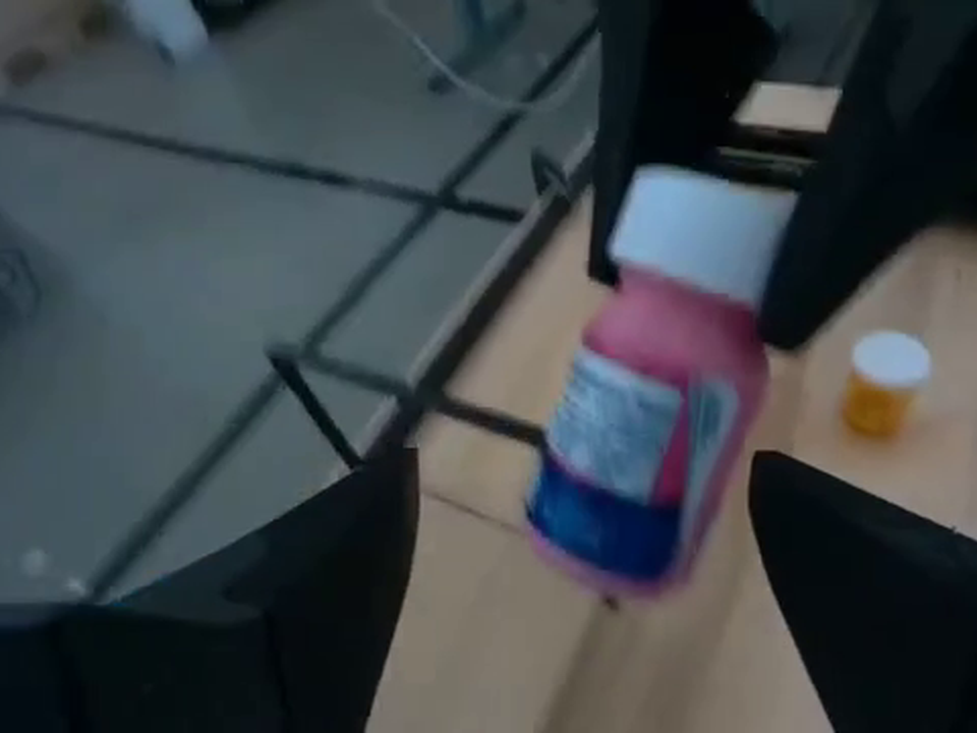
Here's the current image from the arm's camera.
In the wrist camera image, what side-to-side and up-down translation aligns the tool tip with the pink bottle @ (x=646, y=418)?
0.3 inches to the right / 0.4 inches up
